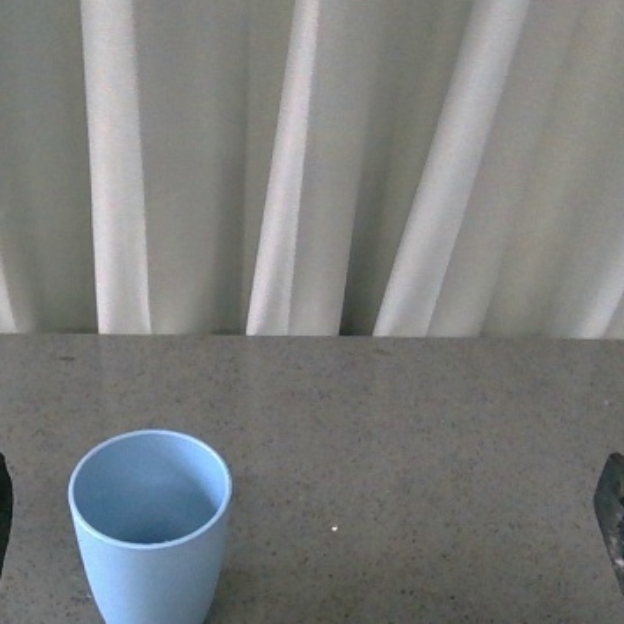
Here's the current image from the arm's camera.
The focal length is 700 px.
1. Starting from the current fingertip position, how should the arm move in the gripper frame to reach the blue cup at [152, 489], in millimetres?
Left by 51 millimetres / down by 197 millimetres / forward by 212 millimetres.
